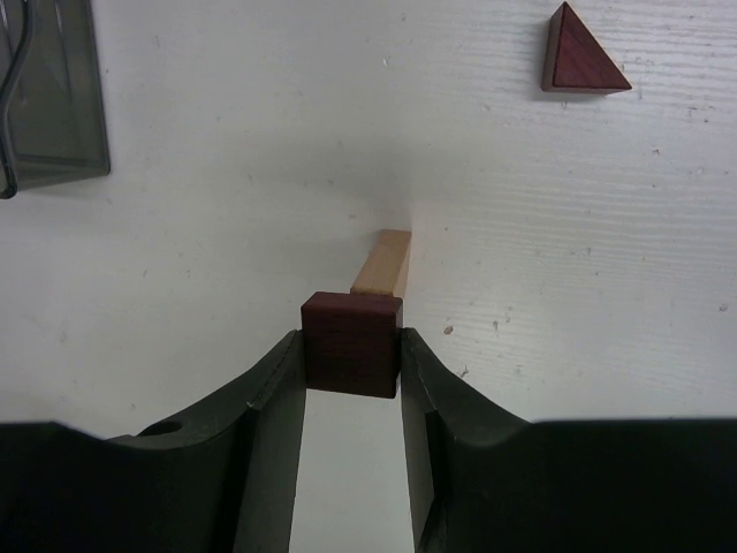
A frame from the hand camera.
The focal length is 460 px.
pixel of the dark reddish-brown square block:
(354, 343)
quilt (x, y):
Not visible
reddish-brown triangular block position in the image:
(582, 59)
